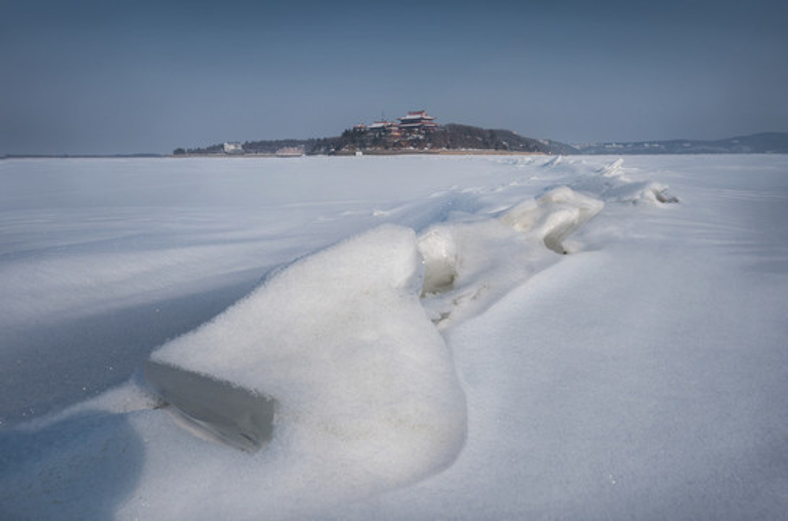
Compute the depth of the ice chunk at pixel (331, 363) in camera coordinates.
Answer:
Close to 4.4 ft.
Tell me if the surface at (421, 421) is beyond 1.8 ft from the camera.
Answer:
Yes
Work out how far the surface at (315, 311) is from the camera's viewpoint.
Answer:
The camera is 4.8 ft from the surface at (315, 311).
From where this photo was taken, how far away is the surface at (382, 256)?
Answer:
The camera is 5.4 ft from the surface at (382, 256).
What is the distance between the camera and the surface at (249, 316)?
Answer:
Depth: 4.7 ft.
